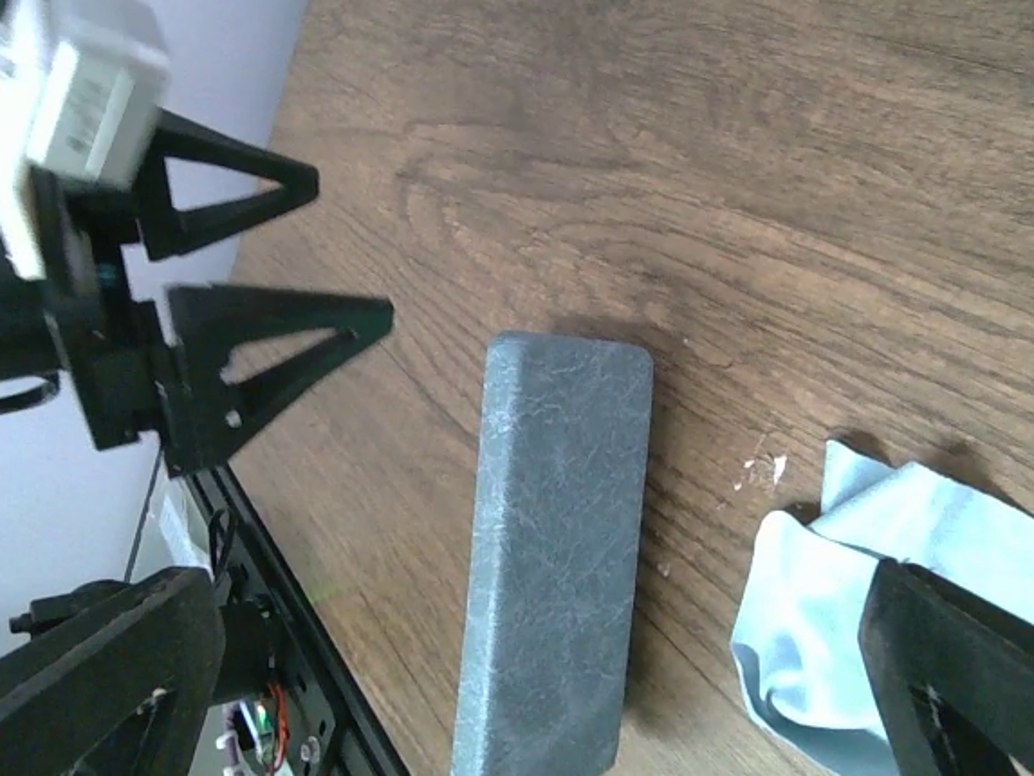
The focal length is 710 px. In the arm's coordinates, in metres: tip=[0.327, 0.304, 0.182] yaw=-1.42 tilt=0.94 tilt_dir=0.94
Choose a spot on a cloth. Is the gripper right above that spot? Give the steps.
Cloth: pixel (912, 515)
Going straight down, the gripper lands at: (915, 536)
Gap right in the picture: about 0.000 m
Gap up in the picture: about 0.006 m
Picture right, in the arm's axes = (cos(yaw), sin(yaw)) = (cos(-1.42), sin(-1.42)) = (0.150, -0.989)
Picture up, in the arm's axes = (-sin(yaw), cos(yaw)) = (0.989, 0.150)
Move = gap right * picture right + gap up * picture up = 0.000 * (0.150, -0.989) + 0.006 * (0.989, 0.150) = (0.006, 0.001) m
Target = tip + move = (0.327, 0.304) + (0.006, 0.001) = (0.333, 0.305) m
Distance to move = sqrt(0.006^2 + 0.001^2) = 0.006 m
Lined up (within 0.02 m)? 0.006 < 0.02, so yes
